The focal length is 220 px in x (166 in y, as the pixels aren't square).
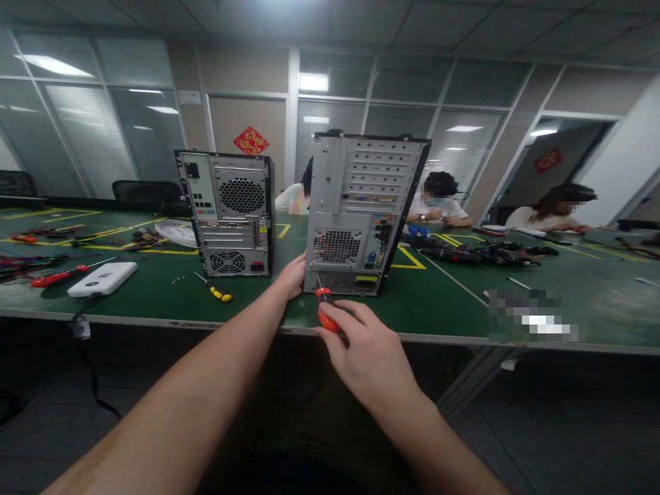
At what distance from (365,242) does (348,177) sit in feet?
0.529

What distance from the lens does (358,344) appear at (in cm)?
21.3

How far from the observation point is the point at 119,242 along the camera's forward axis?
0.710 metres

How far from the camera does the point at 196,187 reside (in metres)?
0.417

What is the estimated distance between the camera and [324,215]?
1.328ft

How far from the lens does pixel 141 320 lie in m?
0.366

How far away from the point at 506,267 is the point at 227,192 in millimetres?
914

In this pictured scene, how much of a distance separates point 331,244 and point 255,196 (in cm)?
20.8

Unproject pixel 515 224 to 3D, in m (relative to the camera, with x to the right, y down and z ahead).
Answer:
(1.423, -0.234, 1.789)

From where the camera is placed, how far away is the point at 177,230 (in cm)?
71.5

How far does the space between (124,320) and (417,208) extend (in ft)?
5.525

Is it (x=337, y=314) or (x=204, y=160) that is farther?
(x=204, y=160)

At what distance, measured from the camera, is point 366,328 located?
0.230 metres

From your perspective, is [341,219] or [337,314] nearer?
[337,314]

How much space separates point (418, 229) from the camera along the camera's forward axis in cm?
112.5

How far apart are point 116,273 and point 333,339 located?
53.2 centimetres

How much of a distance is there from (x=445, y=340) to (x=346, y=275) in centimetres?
25.0

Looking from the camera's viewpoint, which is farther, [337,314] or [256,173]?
[256,173]

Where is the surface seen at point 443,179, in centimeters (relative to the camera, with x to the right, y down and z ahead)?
(69.7, -55.8, 142.0)

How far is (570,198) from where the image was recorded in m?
1.510

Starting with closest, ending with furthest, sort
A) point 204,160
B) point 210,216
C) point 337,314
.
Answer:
point 337,314 → point 204,160 → point 210,216

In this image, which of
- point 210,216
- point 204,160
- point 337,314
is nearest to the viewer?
point 337,314

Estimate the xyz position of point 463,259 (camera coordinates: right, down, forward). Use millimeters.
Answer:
(453, 54, 769)
